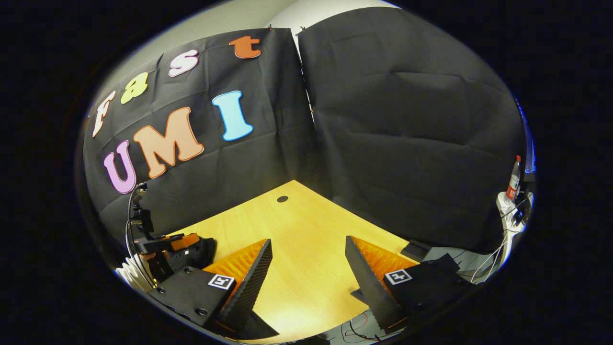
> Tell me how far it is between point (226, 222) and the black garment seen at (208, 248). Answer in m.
0.210 m.
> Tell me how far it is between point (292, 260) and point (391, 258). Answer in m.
0.376 m.
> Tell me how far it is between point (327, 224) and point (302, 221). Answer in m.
0.097 m.
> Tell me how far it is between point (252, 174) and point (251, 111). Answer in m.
0.406 m.
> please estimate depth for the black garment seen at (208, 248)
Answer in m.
0.466 m.
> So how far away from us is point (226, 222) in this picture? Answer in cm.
66.2 cm.
